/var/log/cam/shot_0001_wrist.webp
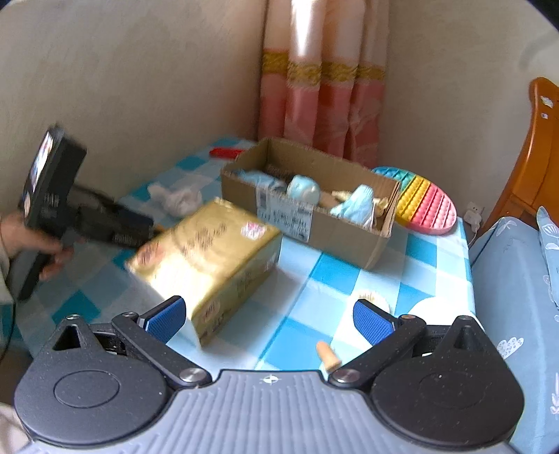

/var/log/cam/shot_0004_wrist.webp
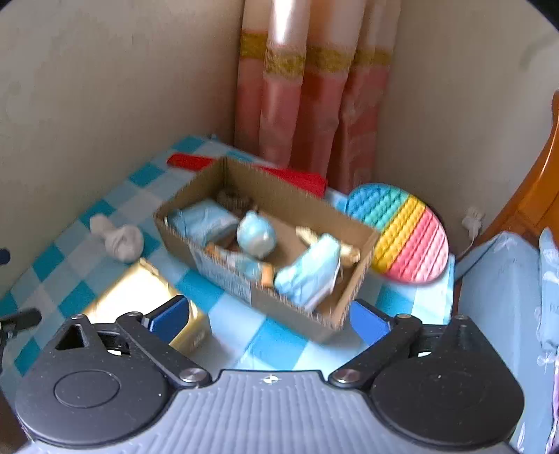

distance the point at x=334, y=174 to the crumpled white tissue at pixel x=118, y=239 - 61cm
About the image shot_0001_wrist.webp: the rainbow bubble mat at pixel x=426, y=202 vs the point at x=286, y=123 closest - the rainbow bubble mat at pixel x=426, y=202
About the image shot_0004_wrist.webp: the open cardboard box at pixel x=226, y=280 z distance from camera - 26cm
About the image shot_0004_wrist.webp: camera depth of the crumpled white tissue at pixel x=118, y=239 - 28cm
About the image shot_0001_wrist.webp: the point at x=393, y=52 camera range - 74cm
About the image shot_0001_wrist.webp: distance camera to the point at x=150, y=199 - 39cm
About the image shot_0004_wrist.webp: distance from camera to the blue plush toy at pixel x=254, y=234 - 29cm
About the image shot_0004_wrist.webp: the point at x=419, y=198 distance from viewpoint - 99cm
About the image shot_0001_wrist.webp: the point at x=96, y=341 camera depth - 7cm
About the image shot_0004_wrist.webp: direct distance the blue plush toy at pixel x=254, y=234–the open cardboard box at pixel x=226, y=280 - 6cm
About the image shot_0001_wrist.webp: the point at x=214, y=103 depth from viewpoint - 50cm
